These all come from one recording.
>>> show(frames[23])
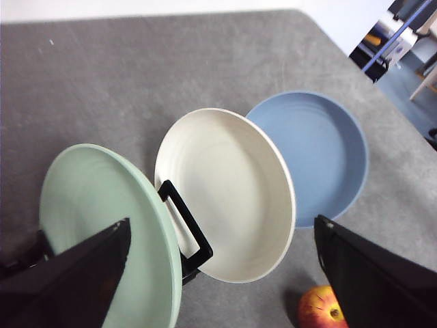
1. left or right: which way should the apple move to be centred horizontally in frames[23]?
left
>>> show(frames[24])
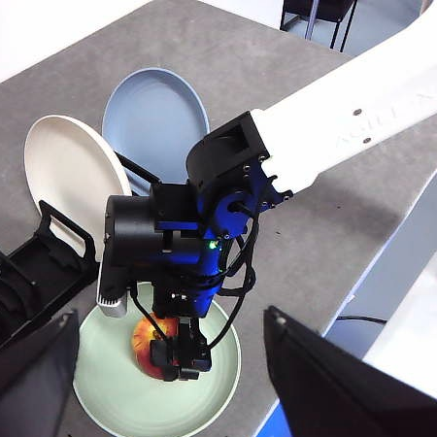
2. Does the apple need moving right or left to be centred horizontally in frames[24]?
right
